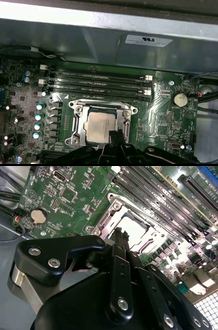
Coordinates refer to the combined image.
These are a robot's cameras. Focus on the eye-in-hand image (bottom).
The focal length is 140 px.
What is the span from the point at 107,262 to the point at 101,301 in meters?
0.04

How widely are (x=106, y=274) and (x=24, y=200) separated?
0.537ft

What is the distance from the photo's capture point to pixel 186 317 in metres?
0.08

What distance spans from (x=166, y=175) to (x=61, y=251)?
0.15 metres

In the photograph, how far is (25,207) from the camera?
0.18 meters

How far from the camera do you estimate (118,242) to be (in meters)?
0.13

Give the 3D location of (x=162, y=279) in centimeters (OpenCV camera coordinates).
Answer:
(4.3, 2.5, 10.7)

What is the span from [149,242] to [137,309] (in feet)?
0.47

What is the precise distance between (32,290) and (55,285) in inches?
0.46

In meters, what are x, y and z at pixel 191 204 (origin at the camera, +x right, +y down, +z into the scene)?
(0.106, -0.055, 0.172)

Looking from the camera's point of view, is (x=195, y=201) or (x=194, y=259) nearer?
(x=195, y=201)

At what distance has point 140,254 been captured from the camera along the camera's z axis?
0.694 ft

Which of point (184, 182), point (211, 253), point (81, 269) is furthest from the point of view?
point (211, 253)

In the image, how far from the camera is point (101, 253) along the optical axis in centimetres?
10.9

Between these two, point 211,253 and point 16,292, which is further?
point 211,253

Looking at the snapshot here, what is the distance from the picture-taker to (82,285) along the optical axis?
0.07 meters

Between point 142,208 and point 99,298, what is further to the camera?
point 142,208

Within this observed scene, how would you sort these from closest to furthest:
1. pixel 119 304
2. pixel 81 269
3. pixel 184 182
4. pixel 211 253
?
pixel 119 304 → pixel 81 269 → pixel 184 182 → pixel 211 253

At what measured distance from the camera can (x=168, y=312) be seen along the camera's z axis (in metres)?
0.07

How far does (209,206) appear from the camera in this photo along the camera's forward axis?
0.557 feet

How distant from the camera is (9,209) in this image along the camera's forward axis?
0.20m

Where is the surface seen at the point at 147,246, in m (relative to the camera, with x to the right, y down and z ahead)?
(0.058, -0.002, 0.203)

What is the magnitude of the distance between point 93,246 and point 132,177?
0.10m
